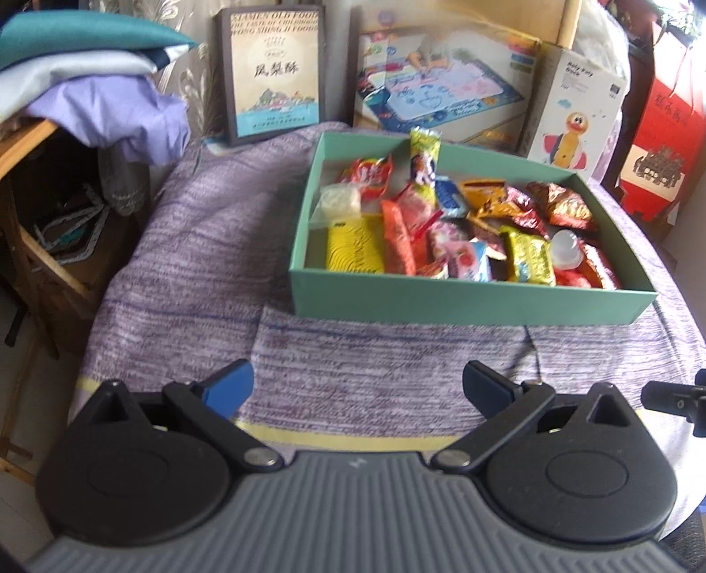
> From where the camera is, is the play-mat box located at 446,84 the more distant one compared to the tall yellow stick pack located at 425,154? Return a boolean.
True
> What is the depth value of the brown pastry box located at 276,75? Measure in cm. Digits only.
42.6
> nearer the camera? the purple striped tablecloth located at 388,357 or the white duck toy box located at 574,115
purple striped tablecloth
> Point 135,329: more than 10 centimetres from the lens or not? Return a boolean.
True
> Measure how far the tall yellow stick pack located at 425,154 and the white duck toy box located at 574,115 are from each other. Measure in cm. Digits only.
30.9
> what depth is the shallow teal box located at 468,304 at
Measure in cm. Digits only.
25.2
